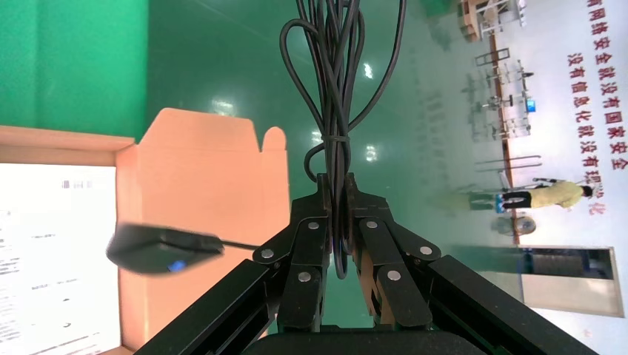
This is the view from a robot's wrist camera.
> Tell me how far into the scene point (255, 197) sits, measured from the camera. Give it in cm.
48.4 centimetres
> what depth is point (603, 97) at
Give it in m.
3.799 metres
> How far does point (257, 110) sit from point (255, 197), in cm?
18.2 centimetres
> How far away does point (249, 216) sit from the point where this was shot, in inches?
18.6 inches
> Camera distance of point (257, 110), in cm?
58.3 centimetres
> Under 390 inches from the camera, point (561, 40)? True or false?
true
